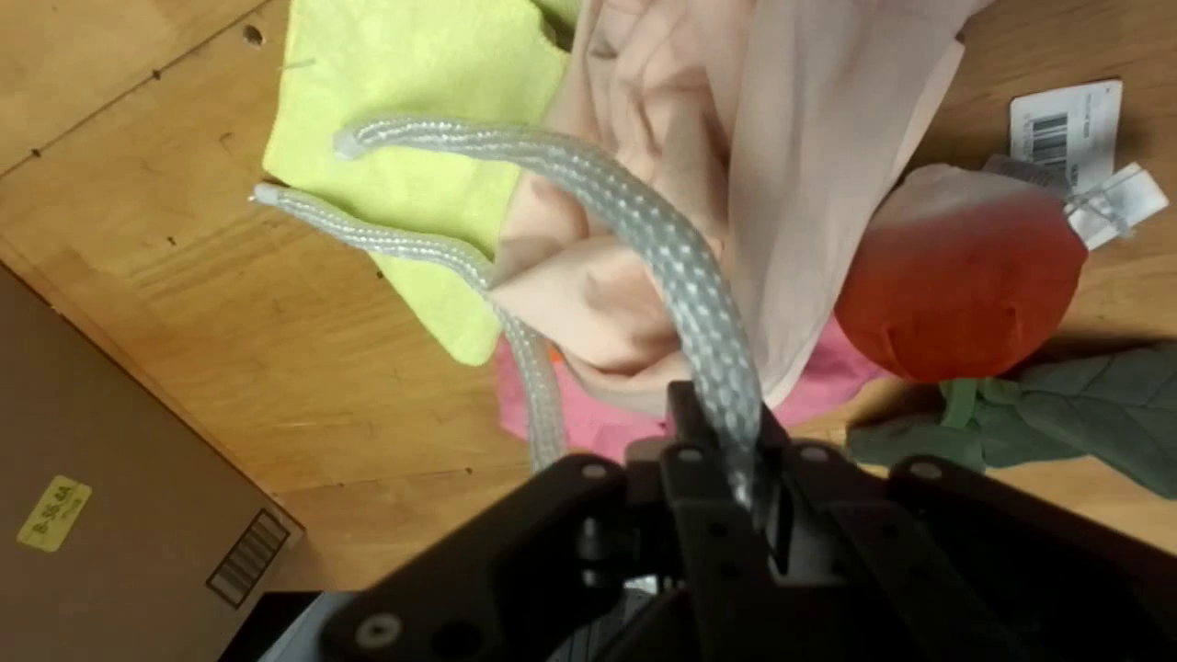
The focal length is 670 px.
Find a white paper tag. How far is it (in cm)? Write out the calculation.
Location: (1064, 120)
Opposite edges: (1065, 177), (1066, 87)
Size in the image = √((1066 − 1065)² + (177 − 87)²) = 90 px
Actual size ≈ 3.4 cm
Distance from the camera = focal length × actual size / size in the image = 670 × 3.4 / 90 = 25.3 cm
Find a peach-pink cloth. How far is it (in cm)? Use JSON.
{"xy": [758, 104], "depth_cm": 19.3}
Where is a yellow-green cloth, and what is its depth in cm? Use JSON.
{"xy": [460, 58], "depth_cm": 26.4}
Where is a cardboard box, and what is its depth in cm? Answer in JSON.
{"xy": [144, 543], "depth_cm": 51.2}
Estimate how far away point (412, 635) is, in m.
0.08
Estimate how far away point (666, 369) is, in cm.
21.9
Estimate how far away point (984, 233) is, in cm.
22.1
